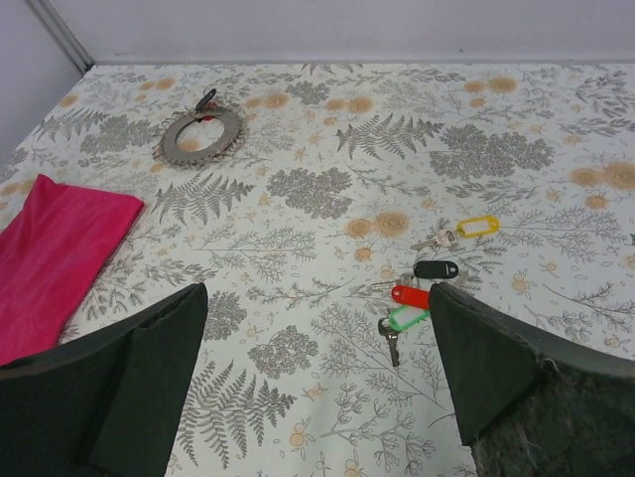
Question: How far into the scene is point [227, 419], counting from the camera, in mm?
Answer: About 383 mm from the camera.

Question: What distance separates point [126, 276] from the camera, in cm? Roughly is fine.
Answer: It's 51 cm away.

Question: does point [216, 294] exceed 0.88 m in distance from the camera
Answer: No.

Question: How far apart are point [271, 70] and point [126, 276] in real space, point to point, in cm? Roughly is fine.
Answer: That's roughly 45 cm.

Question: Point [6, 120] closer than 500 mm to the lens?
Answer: No.

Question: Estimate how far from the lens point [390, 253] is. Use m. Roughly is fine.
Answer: I'd say 0.46 m.

